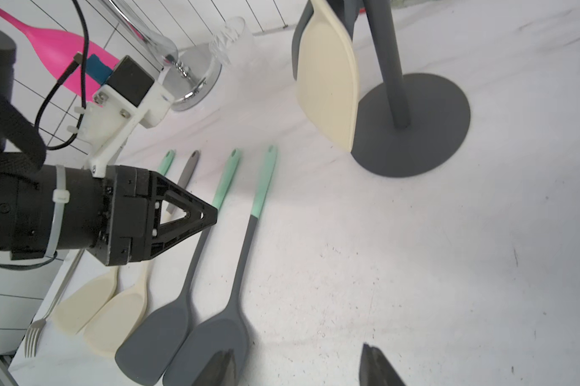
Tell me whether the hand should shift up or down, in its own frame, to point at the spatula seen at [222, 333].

Down.

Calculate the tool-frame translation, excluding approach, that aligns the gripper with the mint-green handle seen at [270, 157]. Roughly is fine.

Left by 4 cm, then down by 4 cm.

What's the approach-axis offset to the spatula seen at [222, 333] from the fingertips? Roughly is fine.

17 cm.

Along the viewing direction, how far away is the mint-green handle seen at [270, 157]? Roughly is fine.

42 cm.

